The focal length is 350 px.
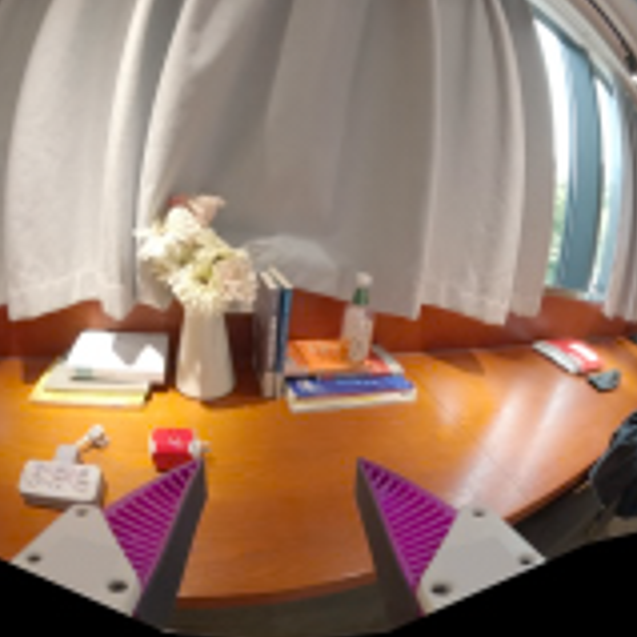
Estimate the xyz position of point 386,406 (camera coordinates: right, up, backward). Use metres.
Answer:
(0.153, -0.191, -0.746)

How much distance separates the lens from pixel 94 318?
72.8cm

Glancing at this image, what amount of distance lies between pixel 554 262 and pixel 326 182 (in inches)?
45.40

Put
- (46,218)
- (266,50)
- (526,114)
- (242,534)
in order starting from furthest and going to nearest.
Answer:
(526,114), (266,50), (46,218), (242,534)

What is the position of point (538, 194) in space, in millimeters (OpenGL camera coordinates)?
(669, 368, -838)

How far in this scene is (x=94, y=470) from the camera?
0.405m

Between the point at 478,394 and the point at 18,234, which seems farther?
the point at 478,394

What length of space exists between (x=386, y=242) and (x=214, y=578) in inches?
28.53

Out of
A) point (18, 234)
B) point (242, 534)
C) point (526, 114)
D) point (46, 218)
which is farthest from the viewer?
point (526, 114)

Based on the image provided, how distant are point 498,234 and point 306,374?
0.604 meters

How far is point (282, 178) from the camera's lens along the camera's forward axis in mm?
738

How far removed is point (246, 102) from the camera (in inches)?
25.12

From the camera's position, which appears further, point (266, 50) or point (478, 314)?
point (478, 314)

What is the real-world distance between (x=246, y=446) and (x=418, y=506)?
0.518 metres

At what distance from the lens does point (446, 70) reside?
0.700m

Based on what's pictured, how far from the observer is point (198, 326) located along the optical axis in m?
0.655

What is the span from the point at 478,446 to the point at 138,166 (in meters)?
0.854

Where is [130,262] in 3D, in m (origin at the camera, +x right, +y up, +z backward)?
(-0.356, 0.111, -0.596)

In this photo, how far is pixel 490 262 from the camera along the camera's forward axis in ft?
2.738

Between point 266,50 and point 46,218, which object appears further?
point 266,50

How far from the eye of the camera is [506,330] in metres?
1.125

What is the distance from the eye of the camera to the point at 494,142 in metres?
0.748

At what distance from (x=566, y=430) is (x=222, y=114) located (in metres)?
1.086
